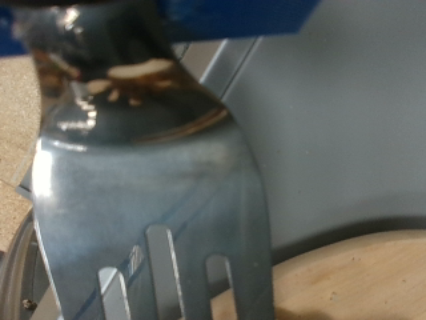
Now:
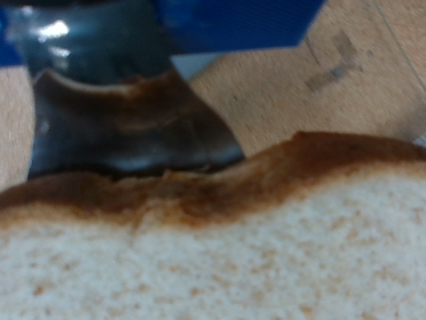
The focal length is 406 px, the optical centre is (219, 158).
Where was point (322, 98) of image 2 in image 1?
out of view
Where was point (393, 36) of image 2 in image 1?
out of view
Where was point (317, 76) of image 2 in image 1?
out of view
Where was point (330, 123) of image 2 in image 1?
out of view
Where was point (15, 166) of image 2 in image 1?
out of view
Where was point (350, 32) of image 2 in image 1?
out of view
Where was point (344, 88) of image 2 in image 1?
out of view
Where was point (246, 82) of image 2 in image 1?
out of view
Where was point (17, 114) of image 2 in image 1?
out of view
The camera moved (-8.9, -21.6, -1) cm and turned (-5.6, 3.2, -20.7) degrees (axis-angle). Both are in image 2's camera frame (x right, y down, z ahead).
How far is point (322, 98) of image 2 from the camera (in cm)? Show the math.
In image 1: out of view, so can't triangulate
Depth by eye ≈ 31.8 cm
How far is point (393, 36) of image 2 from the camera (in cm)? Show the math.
In image 1: out of view, so can't triangulate
Depth by eye ≈ 30.9 cm
